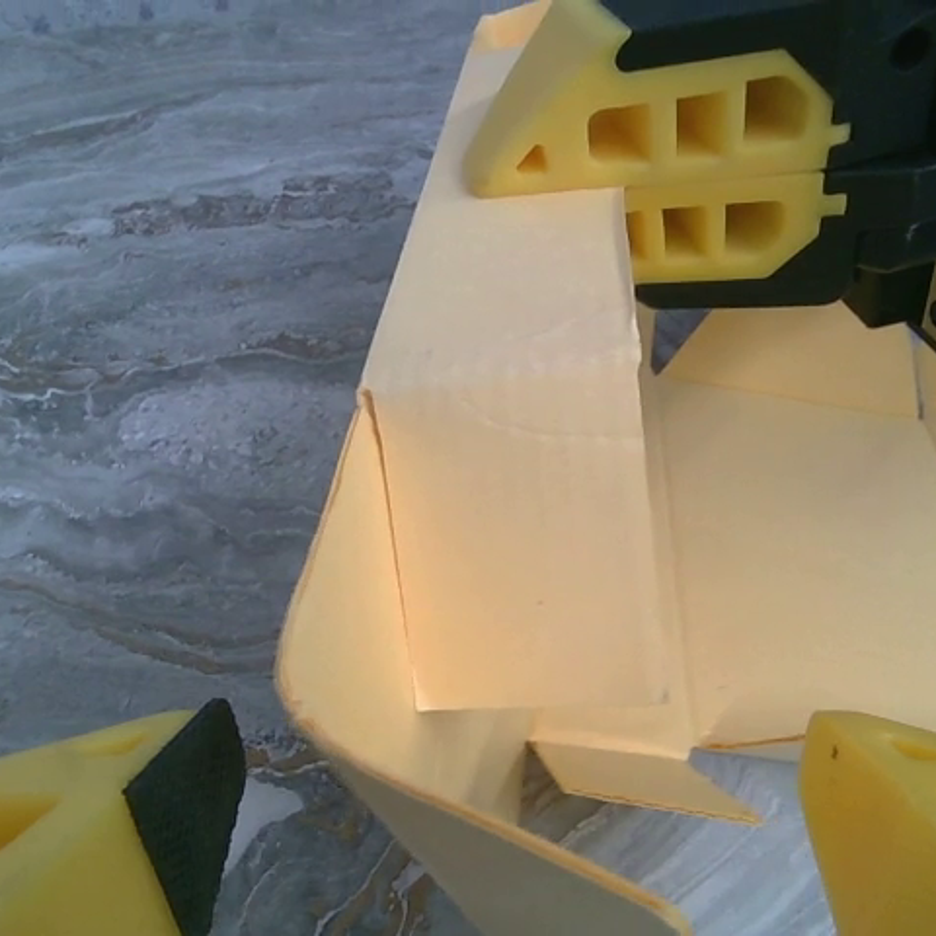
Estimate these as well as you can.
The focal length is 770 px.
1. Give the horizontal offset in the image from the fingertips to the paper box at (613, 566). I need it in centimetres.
1.3 centimetres to the right.
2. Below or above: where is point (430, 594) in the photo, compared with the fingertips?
Above.
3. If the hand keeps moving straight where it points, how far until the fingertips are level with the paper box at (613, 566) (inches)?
Around 0.7 inches.
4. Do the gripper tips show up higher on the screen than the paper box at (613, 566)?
No.
